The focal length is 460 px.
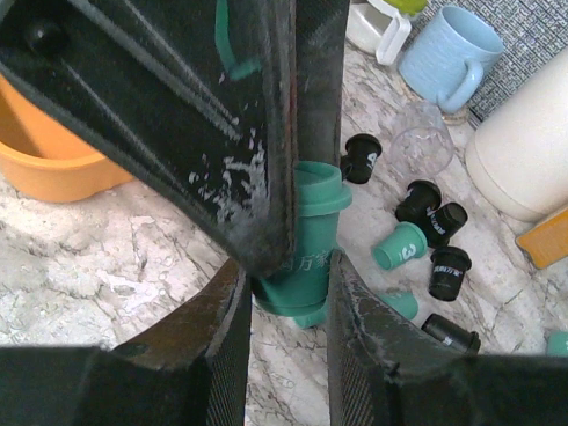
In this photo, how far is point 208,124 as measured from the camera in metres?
0.100

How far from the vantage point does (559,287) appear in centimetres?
48.0

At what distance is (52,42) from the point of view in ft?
0.321

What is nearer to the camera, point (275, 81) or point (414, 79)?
point (275, 81)

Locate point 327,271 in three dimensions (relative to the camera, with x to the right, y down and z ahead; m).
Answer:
(0.013, 0.018, 0.139)

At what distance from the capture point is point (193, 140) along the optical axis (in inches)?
4.02

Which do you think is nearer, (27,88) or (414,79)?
(27,88)

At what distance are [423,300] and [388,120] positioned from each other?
22.1cm

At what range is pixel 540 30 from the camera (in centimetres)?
55.0

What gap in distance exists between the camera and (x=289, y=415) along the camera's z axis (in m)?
0.314

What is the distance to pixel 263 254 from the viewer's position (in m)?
0.110

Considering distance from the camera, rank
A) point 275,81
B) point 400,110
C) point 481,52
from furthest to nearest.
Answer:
point 400,110
point 481,52
point 275,81

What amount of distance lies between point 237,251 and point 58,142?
0.988 ft

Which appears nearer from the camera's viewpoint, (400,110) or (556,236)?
(556,236)

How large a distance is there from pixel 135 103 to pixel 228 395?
0.214ft

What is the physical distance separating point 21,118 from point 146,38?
0.317 meters

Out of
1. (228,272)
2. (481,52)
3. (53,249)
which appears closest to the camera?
(228,272)

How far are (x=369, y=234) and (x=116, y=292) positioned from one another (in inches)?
8.88

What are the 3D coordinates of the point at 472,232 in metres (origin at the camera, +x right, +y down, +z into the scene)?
(0.200, 0.020, 0.477)

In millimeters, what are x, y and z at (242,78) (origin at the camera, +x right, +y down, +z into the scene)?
(-8, -28, 94)

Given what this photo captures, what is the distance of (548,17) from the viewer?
1.769 ft

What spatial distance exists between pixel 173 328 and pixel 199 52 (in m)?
0.056

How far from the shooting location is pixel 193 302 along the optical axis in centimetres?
10.1
